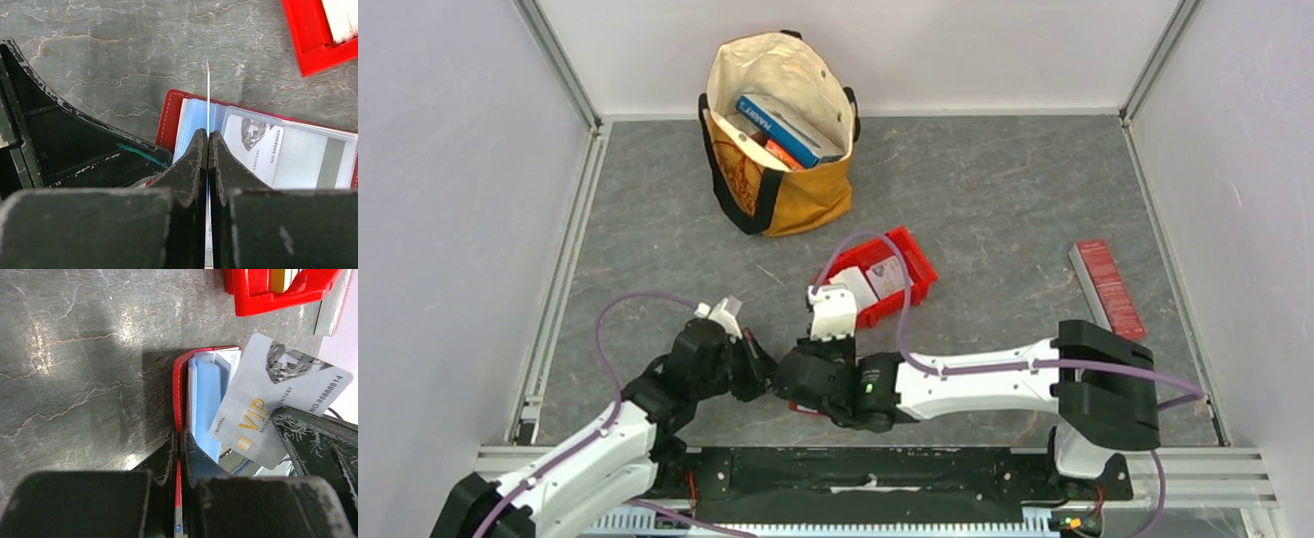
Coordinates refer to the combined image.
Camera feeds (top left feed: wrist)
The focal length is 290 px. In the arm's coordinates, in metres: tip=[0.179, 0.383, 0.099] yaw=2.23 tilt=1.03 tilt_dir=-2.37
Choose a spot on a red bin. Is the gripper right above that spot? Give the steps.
Red bin: pixel (294, 6)
Where the gripper would land: (229, 139)
Error right in the image ≈ 0.052 m
Error up in the image ≈ 0.090 m
Image right, in the arm's axes = (cos(yaw), sin(yaw)) = (cos(2.23), sin(2.23)) = (-0.612, 0.790)
Image up, in the arm's axes = (-sin(yaw), cos(yaw)) = (-0.790, -0.612)
Move = error right × image right + error up × image up = 0.052 × (-0.612, 0.790) + 0.090 × (-0.790, -0.612) = (-0.103, -0.014) m
Goal = tip + move = (0.179, 0.383) + (-0.103, -0.014) = (0.076, 0.369) m
Length of the move = √((-0.103)² + (-0.014)²) = 0.104 m
Lined up (within 0.02 m)? 0.104 ≥ 0.02, so no
